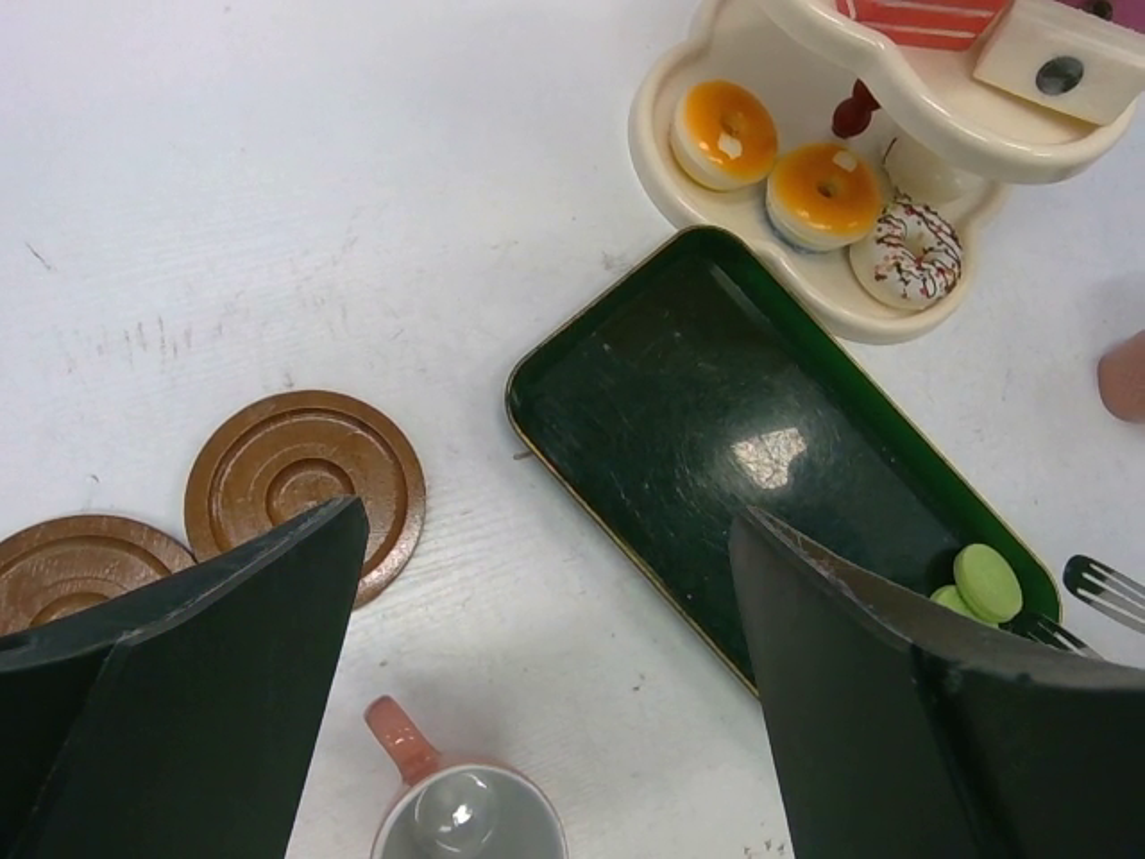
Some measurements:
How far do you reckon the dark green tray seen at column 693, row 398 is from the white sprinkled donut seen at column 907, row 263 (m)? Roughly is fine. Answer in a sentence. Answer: I get 0.16 m.
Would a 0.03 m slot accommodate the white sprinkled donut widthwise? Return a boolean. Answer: False
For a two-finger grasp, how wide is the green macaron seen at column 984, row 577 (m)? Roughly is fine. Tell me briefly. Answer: 0.05 m or so.
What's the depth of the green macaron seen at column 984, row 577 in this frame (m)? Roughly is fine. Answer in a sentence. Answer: I'd say 0.40 m.
